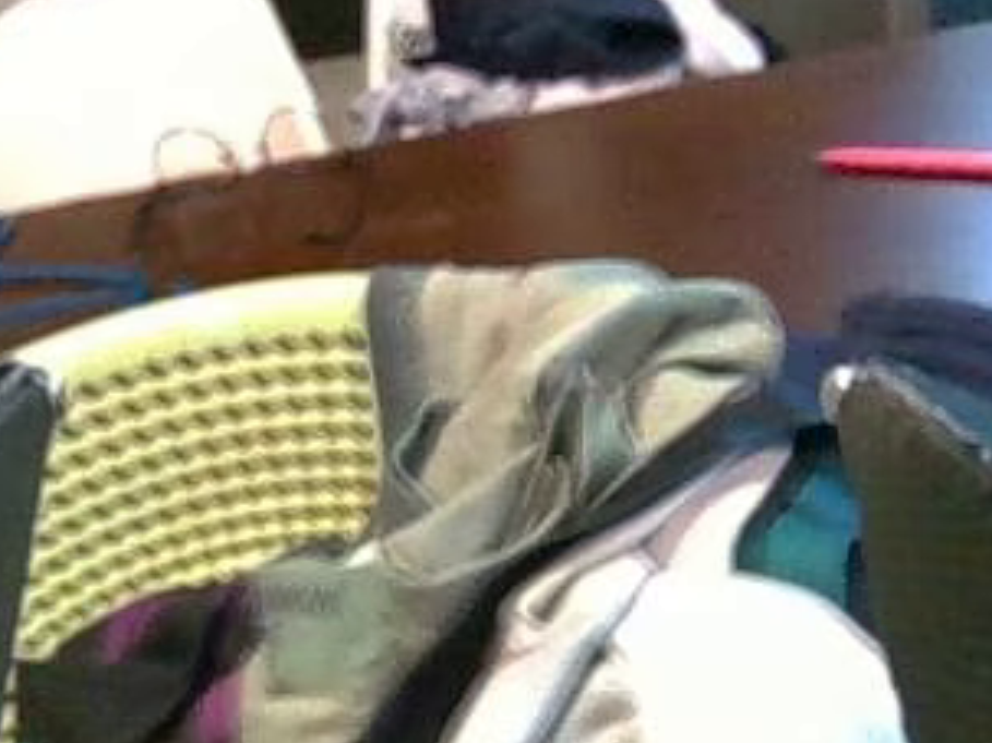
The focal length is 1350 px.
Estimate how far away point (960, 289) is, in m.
0.536
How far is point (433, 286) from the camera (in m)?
0.415
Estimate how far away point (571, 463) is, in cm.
30.0
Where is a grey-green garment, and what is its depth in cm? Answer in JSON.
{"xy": [528, 384], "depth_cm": 32.6}
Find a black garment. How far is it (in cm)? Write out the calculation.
Position in the image: (564, 18)
Opposite edges: (432, 19), (670, 9)
Size in the image = √((670 − 432)² + (19 − 9)²) = 238 px
Real size ≈ 21.9 cm
Depth = focal length × real size ÷ size in the image = 1350 × 21.9 ÷ 238 = 124.2 cm
